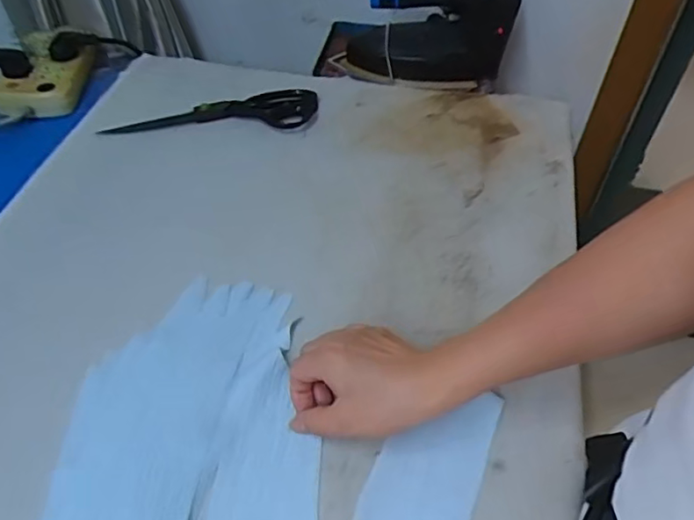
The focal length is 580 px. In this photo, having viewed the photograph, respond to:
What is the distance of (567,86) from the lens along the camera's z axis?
109.4 centimetres

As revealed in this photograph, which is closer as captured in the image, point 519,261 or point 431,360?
point 431,360

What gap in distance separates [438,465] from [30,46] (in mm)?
846

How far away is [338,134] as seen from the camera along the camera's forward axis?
721 millimetres

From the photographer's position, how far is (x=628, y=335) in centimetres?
37.6

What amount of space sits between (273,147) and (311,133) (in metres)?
0.051

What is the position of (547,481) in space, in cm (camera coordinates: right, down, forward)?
(15.4, 17.1, 44.7)

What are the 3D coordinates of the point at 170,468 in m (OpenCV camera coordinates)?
(-0.137, 0.162, 0.452)

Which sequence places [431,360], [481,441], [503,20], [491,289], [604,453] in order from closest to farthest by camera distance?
1. [604,453]
2. [431,360]
3. [481,441]
4. [491,289]
5. [503,20]

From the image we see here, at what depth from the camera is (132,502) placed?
434 mm

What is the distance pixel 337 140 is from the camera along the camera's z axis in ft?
2.350

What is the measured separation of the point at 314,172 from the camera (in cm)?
68.6

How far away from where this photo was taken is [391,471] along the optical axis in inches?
17.95

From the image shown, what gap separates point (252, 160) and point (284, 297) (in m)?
0.233

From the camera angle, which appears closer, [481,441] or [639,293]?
[639,293]

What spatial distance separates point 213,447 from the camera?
46.6 centimetres

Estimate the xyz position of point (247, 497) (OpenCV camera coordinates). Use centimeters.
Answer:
(-7.7, 18.3, 44.8)

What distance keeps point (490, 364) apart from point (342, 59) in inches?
24.36

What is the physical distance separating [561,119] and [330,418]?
0.504 metres

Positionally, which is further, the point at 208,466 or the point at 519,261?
the point at 519,261

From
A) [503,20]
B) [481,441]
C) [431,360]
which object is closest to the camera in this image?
[431,360]

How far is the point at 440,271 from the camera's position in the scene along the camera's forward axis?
59.2 cm

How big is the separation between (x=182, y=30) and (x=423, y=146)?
2.669 ft
